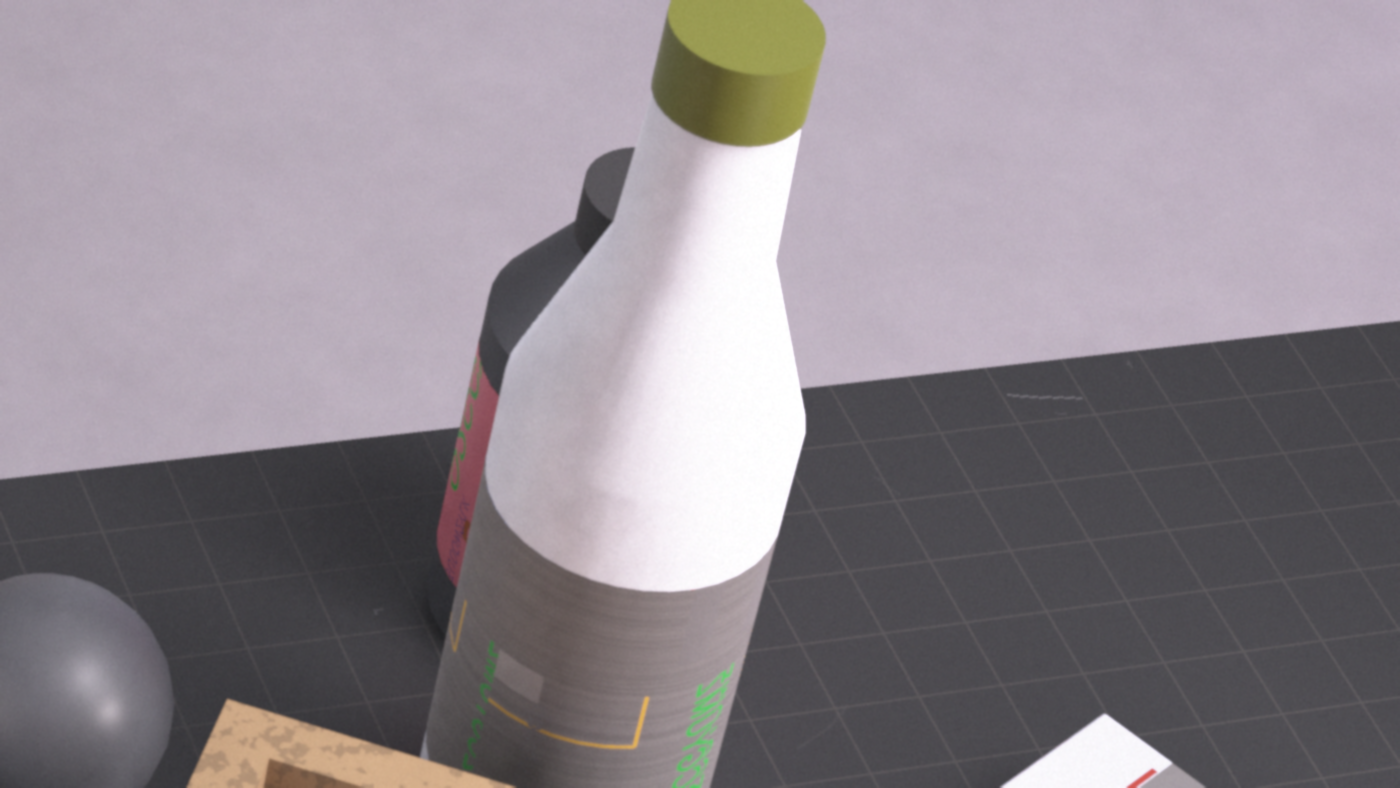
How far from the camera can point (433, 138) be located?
2583 mm

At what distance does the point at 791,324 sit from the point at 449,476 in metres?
1.339

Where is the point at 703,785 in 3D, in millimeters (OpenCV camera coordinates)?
(1, 80, 1107)

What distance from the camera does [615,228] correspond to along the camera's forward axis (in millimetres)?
1028

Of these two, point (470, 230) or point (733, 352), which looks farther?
point (470, 230)

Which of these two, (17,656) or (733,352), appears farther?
(17,656)

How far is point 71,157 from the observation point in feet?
8.266

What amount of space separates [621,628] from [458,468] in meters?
0.133

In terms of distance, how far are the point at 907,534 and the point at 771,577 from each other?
3.9 cm

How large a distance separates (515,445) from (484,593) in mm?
39

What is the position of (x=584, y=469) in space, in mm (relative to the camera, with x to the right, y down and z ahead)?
(-22, 14, 1036)

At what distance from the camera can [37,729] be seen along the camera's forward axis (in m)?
1.094

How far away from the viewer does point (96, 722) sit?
109.8 cm

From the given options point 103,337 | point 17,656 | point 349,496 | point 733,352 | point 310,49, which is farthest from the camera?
point 310,49

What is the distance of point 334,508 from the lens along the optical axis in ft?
4.020

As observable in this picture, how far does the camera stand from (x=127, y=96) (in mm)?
2562

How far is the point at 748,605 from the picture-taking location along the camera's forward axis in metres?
1.072

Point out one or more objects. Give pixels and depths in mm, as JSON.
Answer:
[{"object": "bottle", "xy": [643, 443], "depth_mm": 1031}]
